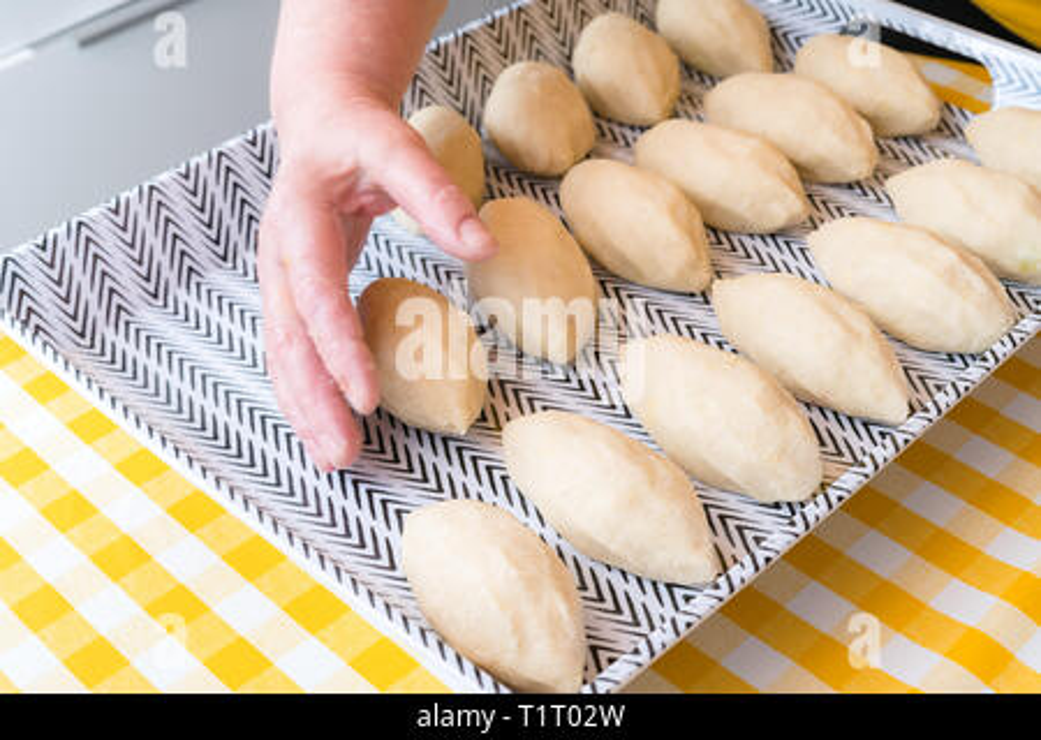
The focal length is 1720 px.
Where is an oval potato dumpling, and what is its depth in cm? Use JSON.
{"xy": [611, 496], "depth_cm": 58.4}
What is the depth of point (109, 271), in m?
0.676
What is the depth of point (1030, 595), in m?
0.587
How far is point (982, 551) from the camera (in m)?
0.604
